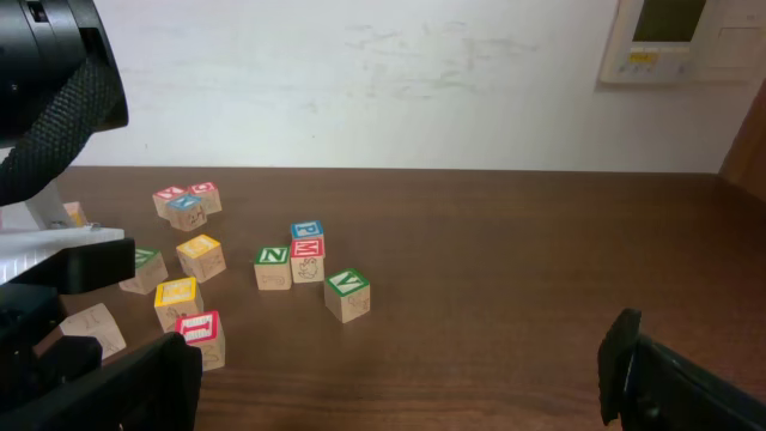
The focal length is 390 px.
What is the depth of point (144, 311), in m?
0.339
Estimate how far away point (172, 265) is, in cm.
39.8
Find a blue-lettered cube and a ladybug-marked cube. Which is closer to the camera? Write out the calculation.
Blue-lettered cube: pixel (187, 216), depth ~ 45.0 cm
Ladybug-marked cube: pixel (347, 286), depth ~ 32.8 cm
Comparison: 32.8 < 45.0
Answer: ladybug-marked cube
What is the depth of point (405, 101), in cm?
57.8
